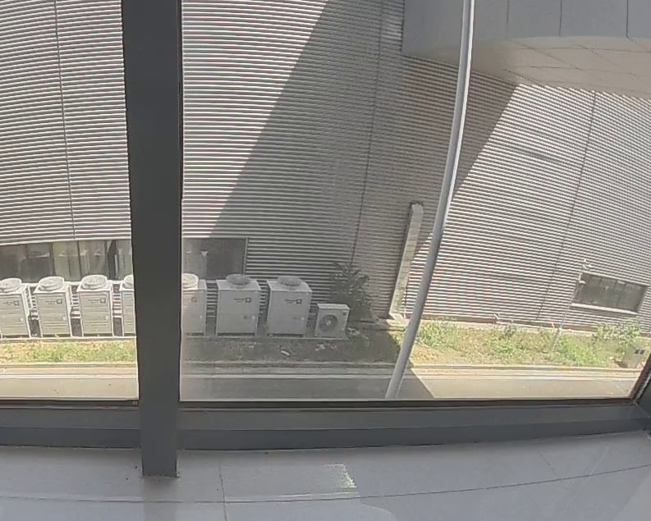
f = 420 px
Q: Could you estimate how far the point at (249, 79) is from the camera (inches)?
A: 27.3 inches
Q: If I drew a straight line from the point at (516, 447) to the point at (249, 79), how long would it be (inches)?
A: 38.1 inches
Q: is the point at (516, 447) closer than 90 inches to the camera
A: yes
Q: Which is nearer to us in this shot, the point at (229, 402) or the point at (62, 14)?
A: the point at (62, 14)
